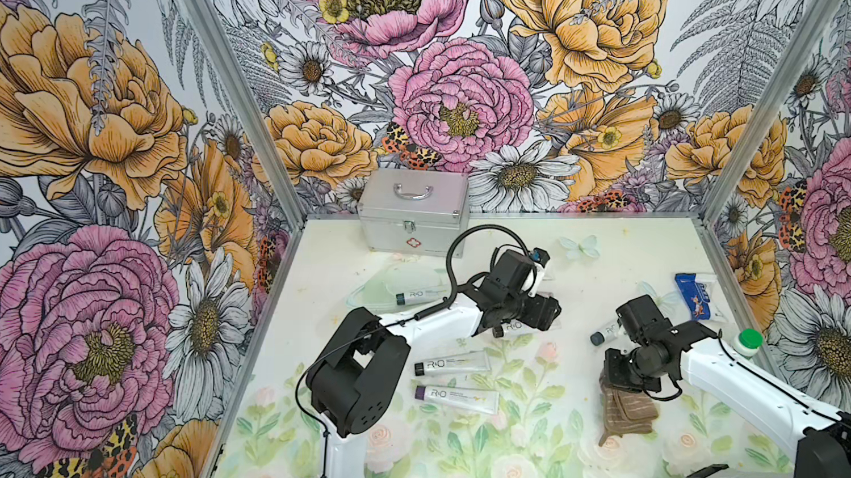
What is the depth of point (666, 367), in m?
0.636
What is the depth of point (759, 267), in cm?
105.8
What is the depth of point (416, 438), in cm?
84.9
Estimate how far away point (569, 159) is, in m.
1.123
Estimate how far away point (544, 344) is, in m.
0.980
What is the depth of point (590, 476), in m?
0.806
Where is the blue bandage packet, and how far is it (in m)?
(697, 297), 1.021 m
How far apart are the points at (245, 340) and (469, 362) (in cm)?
53.6
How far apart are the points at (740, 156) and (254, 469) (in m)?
1.298
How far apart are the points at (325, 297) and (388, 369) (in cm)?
63.9
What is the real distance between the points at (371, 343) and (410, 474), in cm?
39.2
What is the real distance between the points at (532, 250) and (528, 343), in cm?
25.6
